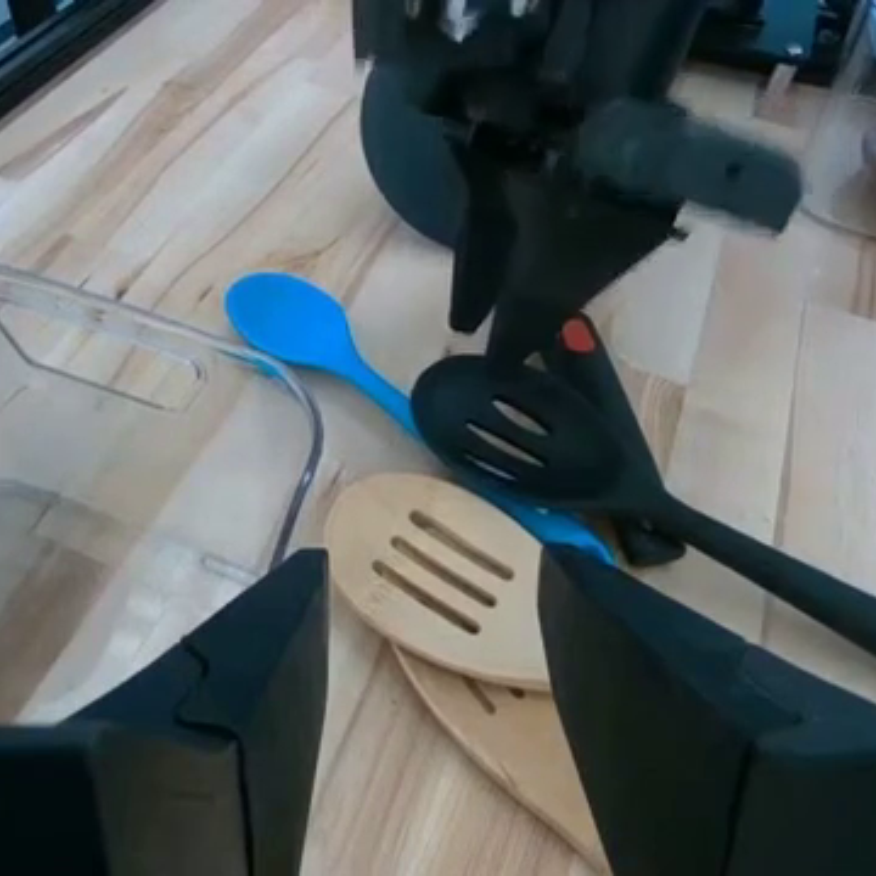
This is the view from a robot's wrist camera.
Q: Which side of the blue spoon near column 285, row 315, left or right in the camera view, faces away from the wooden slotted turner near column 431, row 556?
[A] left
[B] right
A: [A] left
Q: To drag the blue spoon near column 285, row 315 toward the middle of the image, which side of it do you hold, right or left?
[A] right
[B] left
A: [A] right
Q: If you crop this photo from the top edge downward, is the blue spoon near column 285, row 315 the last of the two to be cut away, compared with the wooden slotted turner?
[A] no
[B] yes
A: [A] no
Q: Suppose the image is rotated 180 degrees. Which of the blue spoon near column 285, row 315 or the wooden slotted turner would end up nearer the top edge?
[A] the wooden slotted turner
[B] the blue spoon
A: [A] the wooden slotted turner
